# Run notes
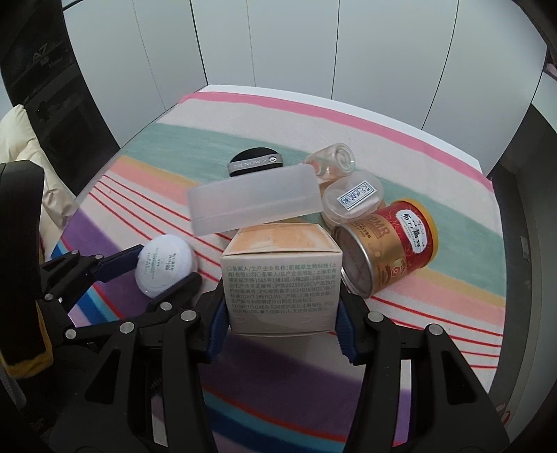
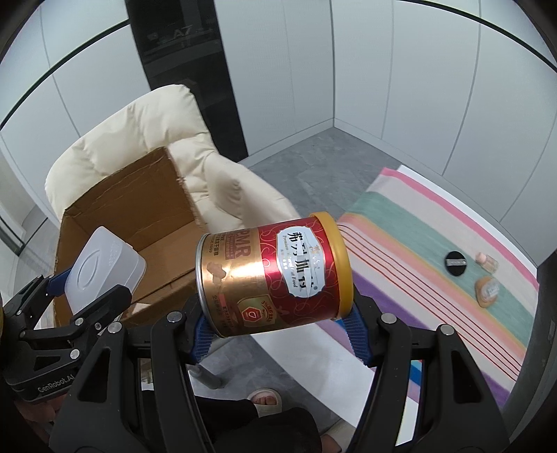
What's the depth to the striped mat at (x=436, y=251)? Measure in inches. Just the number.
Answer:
13.3
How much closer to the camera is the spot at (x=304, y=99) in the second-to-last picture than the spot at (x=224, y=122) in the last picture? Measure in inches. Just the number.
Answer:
27.5
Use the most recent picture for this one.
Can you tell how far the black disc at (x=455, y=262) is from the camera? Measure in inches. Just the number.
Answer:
11.9
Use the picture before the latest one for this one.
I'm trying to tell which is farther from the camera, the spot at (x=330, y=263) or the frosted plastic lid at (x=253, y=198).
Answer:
frosted plastic lid at (x=253, y=198)
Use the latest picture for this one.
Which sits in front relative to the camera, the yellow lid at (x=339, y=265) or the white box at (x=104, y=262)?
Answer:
yellow lid
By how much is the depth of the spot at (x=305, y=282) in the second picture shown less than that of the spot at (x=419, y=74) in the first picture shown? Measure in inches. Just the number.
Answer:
19.8
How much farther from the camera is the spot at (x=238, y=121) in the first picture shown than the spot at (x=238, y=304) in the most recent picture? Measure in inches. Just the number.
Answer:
7.9
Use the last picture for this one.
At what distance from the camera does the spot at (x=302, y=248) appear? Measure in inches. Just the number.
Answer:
3.2
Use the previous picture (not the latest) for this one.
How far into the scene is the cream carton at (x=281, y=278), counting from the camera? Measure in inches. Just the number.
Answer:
3.4
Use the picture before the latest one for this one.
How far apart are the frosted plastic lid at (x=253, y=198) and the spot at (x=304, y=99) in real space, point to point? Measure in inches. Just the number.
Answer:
10.7
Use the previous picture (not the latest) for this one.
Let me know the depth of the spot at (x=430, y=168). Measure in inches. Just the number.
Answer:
8.6
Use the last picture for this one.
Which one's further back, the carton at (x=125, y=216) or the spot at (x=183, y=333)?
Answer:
carton at (x=125, y=216)
